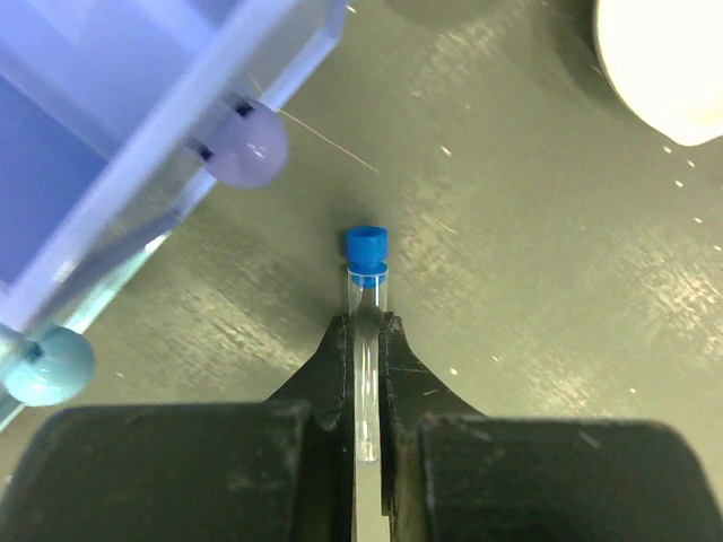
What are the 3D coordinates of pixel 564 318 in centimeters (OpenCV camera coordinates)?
(7.1, 1.7, 15.8)

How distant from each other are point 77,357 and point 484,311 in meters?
0.122

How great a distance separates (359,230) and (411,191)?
2.1 cm

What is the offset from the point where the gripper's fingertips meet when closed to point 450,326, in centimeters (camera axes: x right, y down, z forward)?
(2.8, 0.0, 0.6)

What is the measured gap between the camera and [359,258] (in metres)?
0.136

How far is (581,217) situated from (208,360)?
0.135m

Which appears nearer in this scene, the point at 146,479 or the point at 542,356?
the point at 146,479

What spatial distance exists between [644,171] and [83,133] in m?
0.171

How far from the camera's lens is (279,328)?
0.151m

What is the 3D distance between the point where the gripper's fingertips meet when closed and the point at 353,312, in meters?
0.009

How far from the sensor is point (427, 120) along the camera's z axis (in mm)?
132

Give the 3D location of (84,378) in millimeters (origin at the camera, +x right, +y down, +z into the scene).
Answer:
(-72, 27, 111)

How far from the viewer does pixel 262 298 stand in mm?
147

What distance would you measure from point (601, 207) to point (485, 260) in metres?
0.042

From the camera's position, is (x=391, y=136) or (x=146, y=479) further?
(x=391, y=136)

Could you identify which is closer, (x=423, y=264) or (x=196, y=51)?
(x=196, y=51)

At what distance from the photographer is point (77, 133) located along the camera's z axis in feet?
0.402

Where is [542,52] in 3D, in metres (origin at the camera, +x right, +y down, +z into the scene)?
(0.051, -0.064, 0.128)

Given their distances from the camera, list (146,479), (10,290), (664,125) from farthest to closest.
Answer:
1. (664,125)
2. (10,290)
3. (146,479)

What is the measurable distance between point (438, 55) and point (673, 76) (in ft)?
0.208

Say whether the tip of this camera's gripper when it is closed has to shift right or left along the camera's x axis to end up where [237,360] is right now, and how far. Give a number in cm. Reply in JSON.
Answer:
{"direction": "left", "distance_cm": 4.6}

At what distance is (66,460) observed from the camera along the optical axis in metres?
0.032

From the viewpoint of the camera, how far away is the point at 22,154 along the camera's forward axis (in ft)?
0.319

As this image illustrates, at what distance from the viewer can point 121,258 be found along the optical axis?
94 mm

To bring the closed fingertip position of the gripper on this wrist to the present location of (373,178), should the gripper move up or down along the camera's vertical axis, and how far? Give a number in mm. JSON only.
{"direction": "up", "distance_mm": 48}

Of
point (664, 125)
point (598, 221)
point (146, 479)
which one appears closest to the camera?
point (146, 479)

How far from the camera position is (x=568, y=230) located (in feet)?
0.482
